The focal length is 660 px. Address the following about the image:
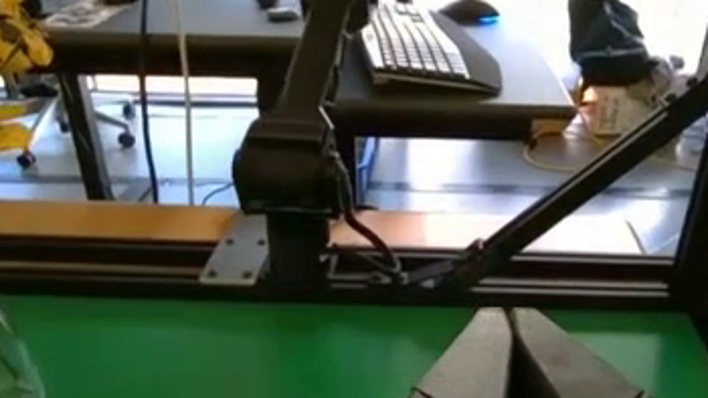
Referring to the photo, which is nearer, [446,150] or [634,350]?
[634,350]

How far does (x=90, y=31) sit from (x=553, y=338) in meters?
0.944

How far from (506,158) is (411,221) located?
228.0cm

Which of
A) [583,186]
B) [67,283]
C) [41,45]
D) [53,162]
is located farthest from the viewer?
[53,162]

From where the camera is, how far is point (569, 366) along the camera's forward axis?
0.252ft

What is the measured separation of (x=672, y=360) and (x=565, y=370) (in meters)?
0.518

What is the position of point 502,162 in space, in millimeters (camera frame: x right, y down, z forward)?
(657, -159, 2835)

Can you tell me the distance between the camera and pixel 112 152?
2.863 meters

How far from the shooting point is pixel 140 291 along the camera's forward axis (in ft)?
2.042

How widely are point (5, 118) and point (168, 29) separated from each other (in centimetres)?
61.7

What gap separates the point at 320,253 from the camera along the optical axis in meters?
0.587

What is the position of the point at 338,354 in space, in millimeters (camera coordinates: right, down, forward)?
(-11, 129, 544)

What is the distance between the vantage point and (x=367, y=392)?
1.644ft

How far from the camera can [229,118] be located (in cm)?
291.9

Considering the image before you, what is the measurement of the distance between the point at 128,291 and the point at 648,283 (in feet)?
1.595

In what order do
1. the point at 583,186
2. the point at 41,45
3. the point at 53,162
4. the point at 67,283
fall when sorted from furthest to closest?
the point at 53,162, the point at 67,283, the point at 583,186, the point at 41,45

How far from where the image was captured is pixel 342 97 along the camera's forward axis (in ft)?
3.017

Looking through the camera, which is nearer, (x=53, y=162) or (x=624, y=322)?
(x=624, y=322)

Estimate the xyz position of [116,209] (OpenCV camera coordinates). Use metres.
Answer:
(-0.255, 0.012, 0.757)

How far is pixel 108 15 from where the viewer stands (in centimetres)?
98.0

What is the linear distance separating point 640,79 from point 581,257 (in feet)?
8.545

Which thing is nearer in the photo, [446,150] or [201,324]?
[201,324]

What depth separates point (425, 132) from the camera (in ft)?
3.052
